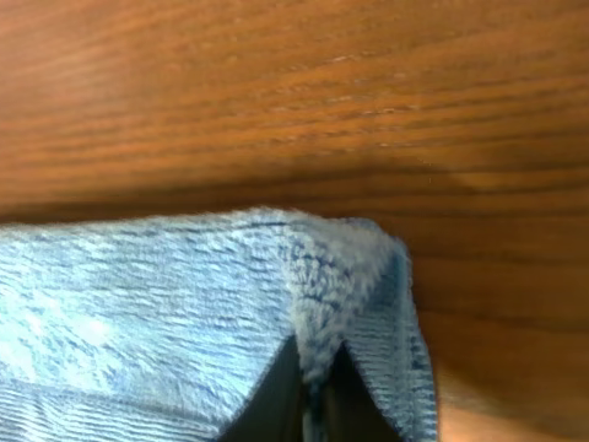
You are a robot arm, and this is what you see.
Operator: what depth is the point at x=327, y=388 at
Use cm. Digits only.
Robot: 7.1
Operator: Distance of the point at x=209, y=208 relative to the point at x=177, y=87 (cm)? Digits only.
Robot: 5.0
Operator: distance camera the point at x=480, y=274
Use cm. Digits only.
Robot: 10.5
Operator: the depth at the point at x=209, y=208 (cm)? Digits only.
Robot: 14.3
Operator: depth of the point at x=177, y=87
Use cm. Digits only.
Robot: 15.4
